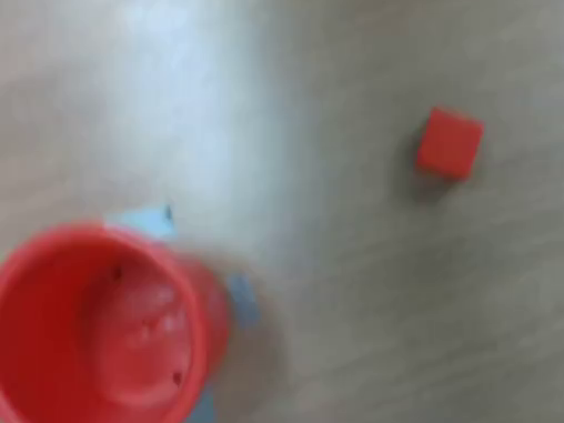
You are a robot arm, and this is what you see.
**i need the depth for the small red cube located at x=452, y=134
Use cm.**
31.2

**To pick up the small red cube located at x=452, y=134, how wide is it across, in cm?**
2.5

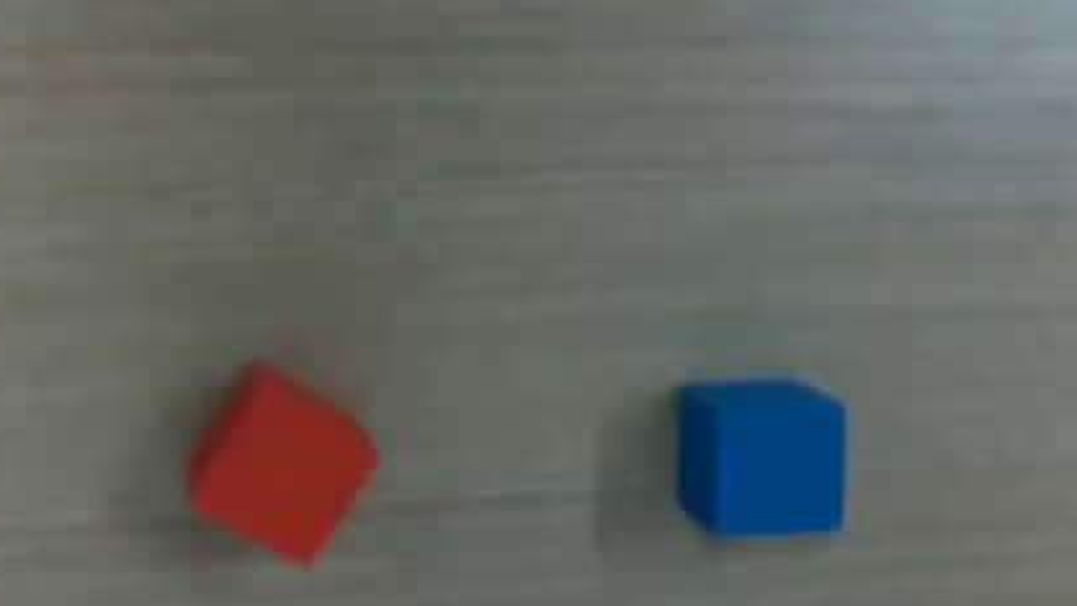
**i need the depth for the small red cube located at x=284, y=462
Use cm.**
28.0

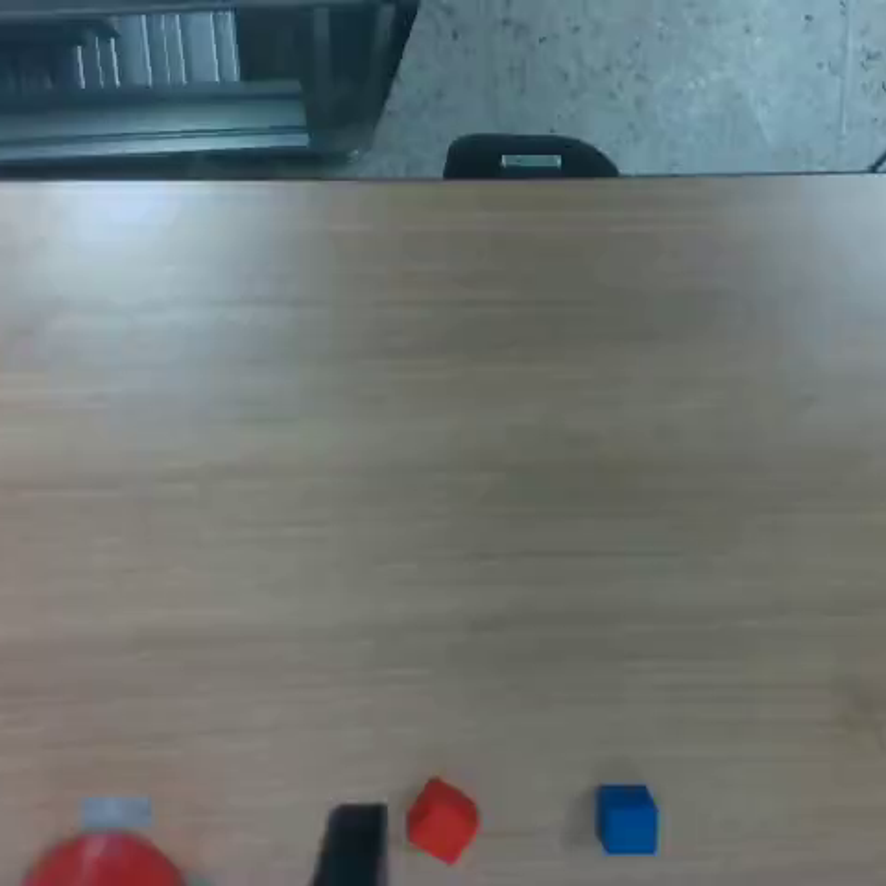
**i need the depth for the small red cube located at x=442, y=820
Use cm.**
54.7

